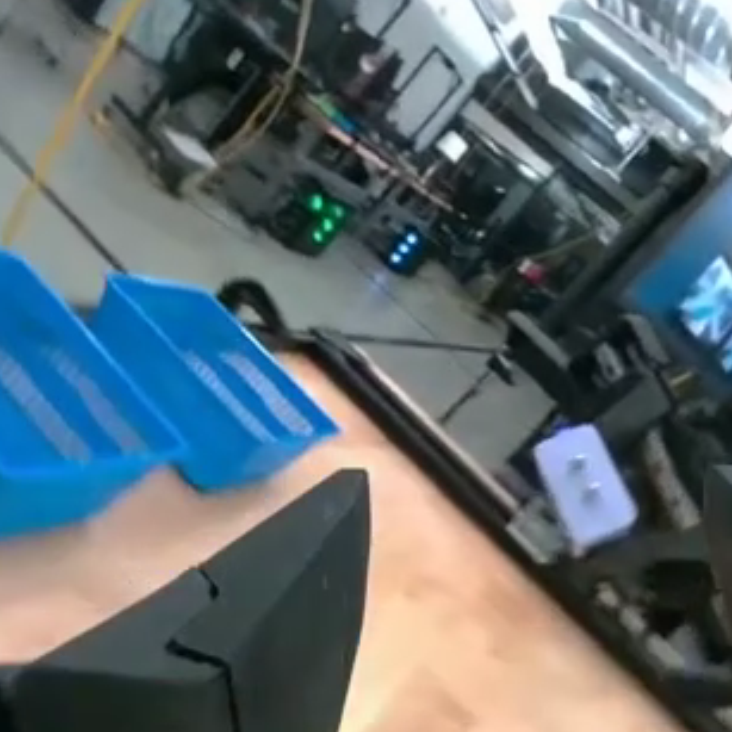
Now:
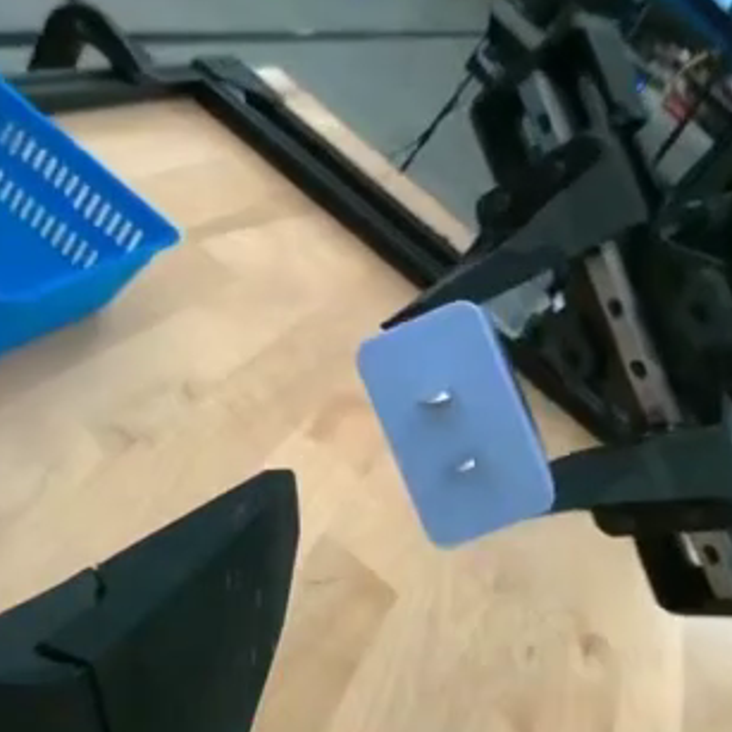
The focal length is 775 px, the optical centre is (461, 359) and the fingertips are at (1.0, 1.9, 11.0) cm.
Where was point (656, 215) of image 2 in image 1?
[683, 405]
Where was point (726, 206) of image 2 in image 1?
[715, 407]
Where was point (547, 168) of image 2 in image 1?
[613, 387]
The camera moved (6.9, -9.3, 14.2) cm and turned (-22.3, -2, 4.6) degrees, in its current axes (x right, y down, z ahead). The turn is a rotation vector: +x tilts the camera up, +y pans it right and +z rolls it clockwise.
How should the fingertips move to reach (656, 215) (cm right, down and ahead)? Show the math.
Same point in image 1: (683, 405)
Lens distortion: small
Without the rotation = (683, 405) rotated by (22.3, 2, -4.6) degrees = (718, 71)
Shift in y = 71 − 215 = -144 px
Pixels from centre = 71 − 359 = -288 px
Depth = (focal length × move down − pixels from centre × move ahead) / shift = (775 × (-9.3) − (-288) × 14.2) / (-144) = (-7207.5 − (-4089.6)) / (-144) = -3117.9 / (-144) = 21.7 cm
Right of the camera = (x − centre x) × depth / focal length = (656 − 461) × 21.7 / 775 = 5.5 cm
Down from the camera = (y − centre y) × depth / focal length = (215 − 359) × 21.7 / 775 = -4.0 cm
From the fingertips = (right, down, depth) − fingertips = (5.5, -4.0, 21.7) − (1.0, 1.9, 11.0) = (4.5, -5.9, 10.7) cm
Would the fingertips close on that exact spot? no
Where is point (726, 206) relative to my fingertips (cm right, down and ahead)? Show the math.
Same point in image 1: (715, 407)
Lens distortion: small
Without the rotation = (715, 407) rotated by (22.3, 2, -4.6) degrees = (752, 71)
Shift in y = 71 − 206 = -135 px
Pixels from centre = 71 − 359 = -288 px
Depth = (focal length × move down − pixels from centre × move ahead) / shift = (775 × (-9.3) − (-288) × 14.2) / (-135) = (-7207.5 − (-4089.6)) / (-135) = -3117.9 / (-135) = 23.1 cm
Right of the camera = (x − centre x) × depth / focal length = (726 − 461) × 23.1 / 775 = 7.9 cm
Down from the camera = (y − centre y) × depth / focal length = (206 − 359) × 23.1 / 775 = -4.6 cm
From the fingertips = (right, down, depth) − fingertips = (7.9, -4.6, 23.1) − (1.0, 1.9, 11.0) = (6.9, -6.5, 12.1) cm
Would the fingertips close on that exact spot? no
